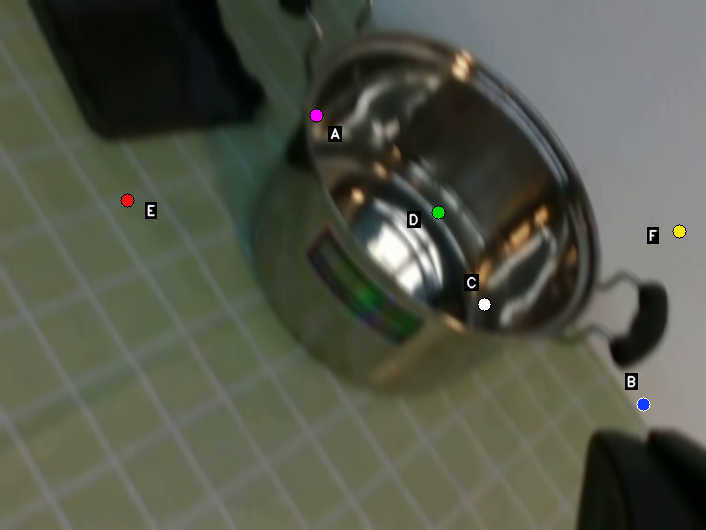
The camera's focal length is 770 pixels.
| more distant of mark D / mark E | mark D |
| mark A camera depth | 497 mm |
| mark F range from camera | 624 mm |
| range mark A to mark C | 209 mm |
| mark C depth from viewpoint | 604 mm |
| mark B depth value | 679 mm |
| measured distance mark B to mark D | 252 mm |
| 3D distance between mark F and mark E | 425 mm |
